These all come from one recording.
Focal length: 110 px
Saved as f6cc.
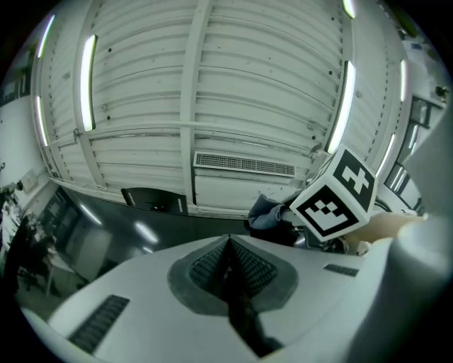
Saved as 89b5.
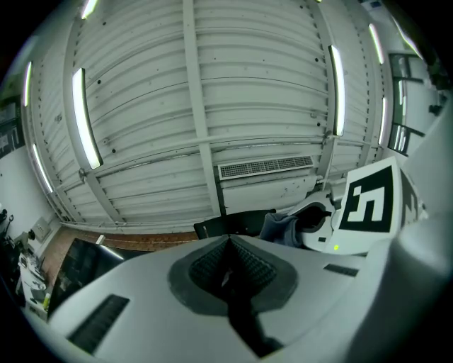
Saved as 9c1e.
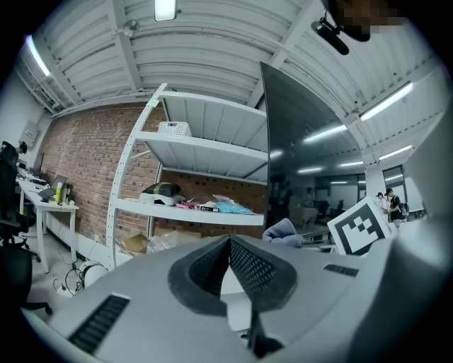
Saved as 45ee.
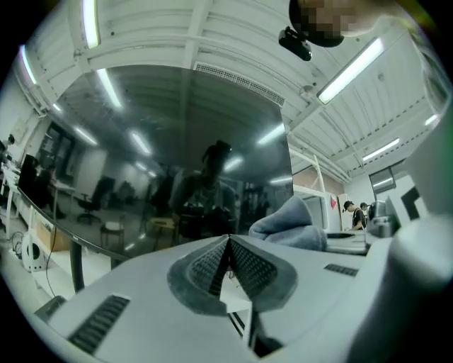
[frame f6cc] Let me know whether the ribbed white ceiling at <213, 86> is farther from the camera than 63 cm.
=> Yes.
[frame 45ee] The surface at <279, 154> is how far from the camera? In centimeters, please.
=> About 36 cm.
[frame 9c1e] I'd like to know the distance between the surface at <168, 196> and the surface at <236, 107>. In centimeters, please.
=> About 88 cm.
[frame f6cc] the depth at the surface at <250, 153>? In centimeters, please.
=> About 137 cm.
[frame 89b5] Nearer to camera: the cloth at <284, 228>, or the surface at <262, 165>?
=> The cloth at <284, 228>.
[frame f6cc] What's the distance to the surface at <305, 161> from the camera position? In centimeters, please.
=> About 146 cm.
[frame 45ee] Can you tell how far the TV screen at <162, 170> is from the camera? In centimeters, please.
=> About 22 cm.
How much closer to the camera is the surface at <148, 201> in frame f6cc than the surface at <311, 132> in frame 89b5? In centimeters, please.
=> 93 cm.
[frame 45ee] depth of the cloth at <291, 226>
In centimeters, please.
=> About 11 cm.
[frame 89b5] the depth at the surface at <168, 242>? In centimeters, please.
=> About 124 cm.
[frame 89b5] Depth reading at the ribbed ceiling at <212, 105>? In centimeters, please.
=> About 101 cm.
